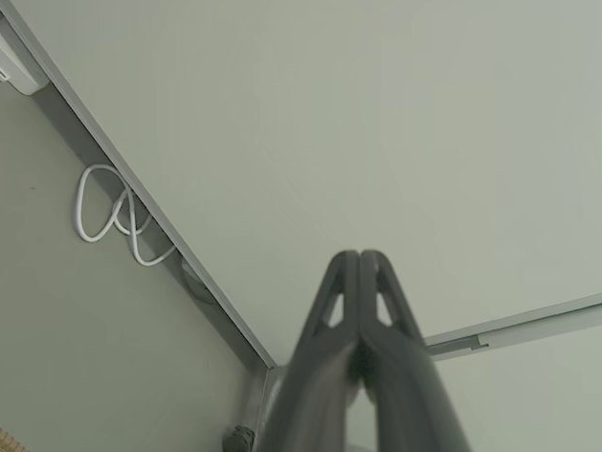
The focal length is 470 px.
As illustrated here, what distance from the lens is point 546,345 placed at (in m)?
0.86

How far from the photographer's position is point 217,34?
0.65 meters

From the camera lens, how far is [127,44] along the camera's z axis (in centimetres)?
67.7

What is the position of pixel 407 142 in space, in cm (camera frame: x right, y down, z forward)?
(16.0, -12.6, 68.6)

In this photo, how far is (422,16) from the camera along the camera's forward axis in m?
0.59

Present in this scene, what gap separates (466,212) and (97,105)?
1.922 ft

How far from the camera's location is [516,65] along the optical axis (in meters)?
0.60

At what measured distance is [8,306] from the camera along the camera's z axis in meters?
0.62

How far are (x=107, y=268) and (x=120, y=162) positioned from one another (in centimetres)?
16.9

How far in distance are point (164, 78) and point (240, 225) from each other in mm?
257

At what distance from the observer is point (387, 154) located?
2.306ft

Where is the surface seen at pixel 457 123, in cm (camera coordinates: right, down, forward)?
(23.0, -15.1, 65.8)

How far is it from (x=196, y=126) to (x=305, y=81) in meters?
0.18

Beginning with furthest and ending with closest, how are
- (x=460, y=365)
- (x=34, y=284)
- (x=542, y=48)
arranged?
(x=460, y=365) → (x=34, y=284) → (x=542, y=48)

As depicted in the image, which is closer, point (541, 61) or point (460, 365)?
point (541, 61)

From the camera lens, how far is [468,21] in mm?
583

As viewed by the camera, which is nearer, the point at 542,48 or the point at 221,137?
the point at 542,48

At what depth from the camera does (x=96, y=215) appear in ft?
2.63

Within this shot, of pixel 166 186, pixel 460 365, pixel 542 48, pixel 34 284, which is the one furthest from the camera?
pixel 460 365

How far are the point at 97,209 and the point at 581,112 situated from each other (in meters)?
0.76

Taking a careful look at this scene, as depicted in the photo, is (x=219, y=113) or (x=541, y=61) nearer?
(x=541, y=61)

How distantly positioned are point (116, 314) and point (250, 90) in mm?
404

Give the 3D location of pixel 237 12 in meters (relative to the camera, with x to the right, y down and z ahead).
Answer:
(-0.080, -0.278, 0.629)
